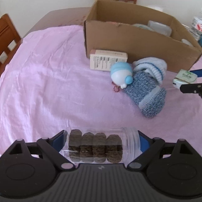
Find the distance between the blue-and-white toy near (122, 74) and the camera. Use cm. 20.9 cm
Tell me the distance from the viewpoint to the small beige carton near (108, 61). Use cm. 23.7 cm
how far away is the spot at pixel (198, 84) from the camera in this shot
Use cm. 14.8 cm
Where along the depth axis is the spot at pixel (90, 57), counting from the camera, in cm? 23.2 cm
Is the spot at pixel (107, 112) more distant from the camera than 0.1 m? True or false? true
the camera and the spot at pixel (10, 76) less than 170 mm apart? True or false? false
